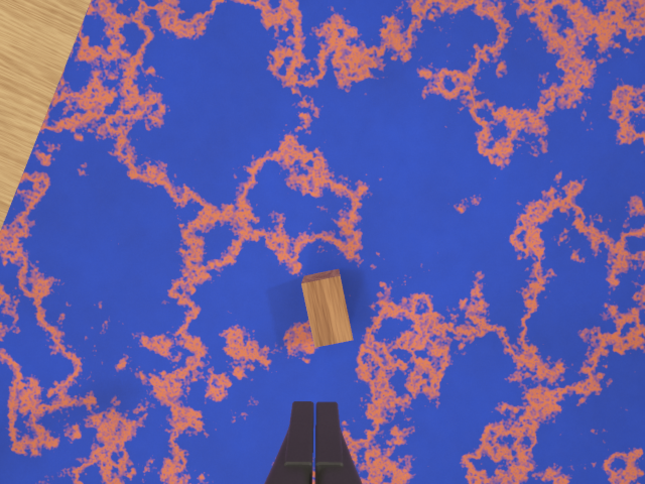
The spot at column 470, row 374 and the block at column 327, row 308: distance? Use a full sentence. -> The distance separating the spot at column 470, row 374 and the block at column 327, row 308 is roughly 0.12 meters.
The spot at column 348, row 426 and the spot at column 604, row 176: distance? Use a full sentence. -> The distance separating the spot at column 348, row 426 and the spot at column 604, row 176 is roughly 0.25 meters.
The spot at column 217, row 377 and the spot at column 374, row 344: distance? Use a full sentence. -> The distance separating the spot at column 217, row 377 and the spot at column 374, row 344 is roughly 0.12 meters.
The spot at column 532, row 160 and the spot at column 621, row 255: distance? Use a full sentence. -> The distance separating the spot at column 532, row 160 and the spot at column 621, row 255 is roughly 0.09 meters.
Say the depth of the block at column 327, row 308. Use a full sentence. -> From the look of it, the block at column 327, row 308 is 0.28 meters from the camera.
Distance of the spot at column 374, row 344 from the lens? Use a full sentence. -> The distance between the lens and the spot at column 374, row 344 is 0.31 meters.
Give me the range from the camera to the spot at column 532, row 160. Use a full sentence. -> The spot at column 532, row 160 lies at roughly 0.30 meters from the camera.
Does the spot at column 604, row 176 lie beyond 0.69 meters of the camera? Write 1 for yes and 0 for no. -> 0
